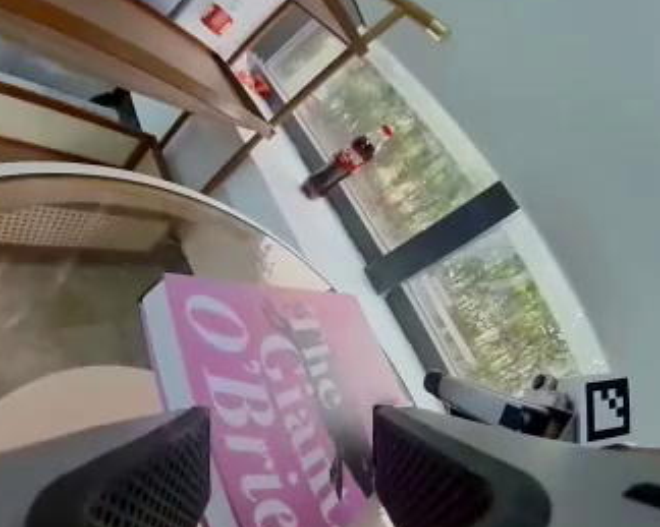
The spot at pixel x=487, y=235 closer than 100 cm to the lens?
A) No
B) Yes
B)
Could you tell me how far apart the spot at pixel x=117, y=45 and the spot at pixel x=70, y=60 really are?
A) 2.5 cm
B) 5.3 cm
B)
between the spot at pixel x=180, y=147 and the spot at pixel x=117, y=45 which is further from camera
A) the spot at pixel x=117, y=45
B) the spot at pixel x=180, y=147
B)
